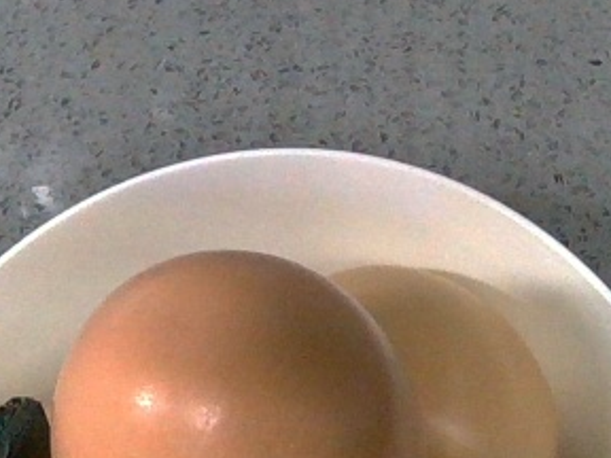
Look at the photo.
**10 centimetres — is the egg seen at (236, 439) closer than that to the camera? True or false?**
True.

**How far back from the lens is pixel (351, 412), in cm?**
8.6 centimetres, roughly.

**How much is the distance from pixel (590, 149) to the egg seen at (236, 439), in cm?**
The distance is about 14.6 centimetres.

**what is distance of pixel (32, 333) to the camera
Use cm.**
Maybe 13.9 centimetres.

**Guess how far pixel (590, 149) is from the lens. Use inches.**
Estimated at 7.9 inches.

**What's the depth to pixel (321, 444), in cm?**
Approximately 8.4 centimetres.

